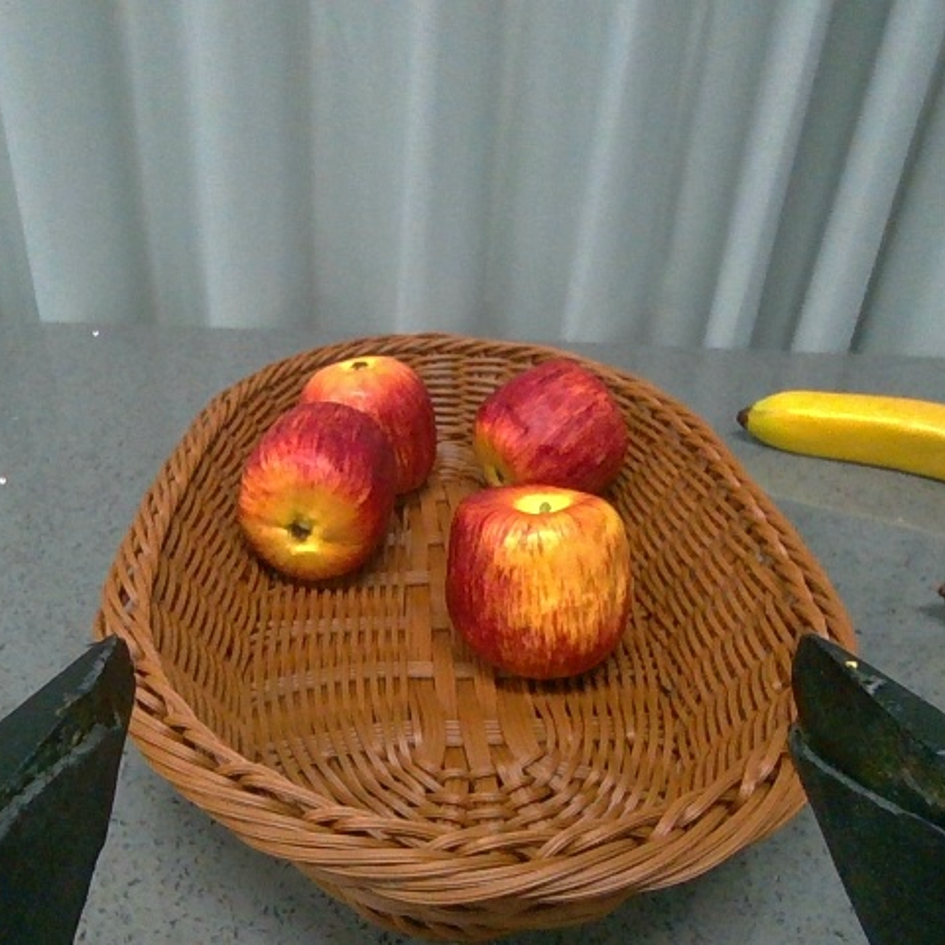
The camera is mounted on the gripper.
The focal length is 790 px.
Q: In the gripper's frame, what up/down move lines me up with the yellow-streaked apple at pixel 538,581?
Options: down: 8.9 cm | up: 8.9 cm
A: down: 8.9 cm
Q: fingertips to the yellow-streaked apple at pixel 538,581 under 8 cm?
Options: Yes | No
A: No
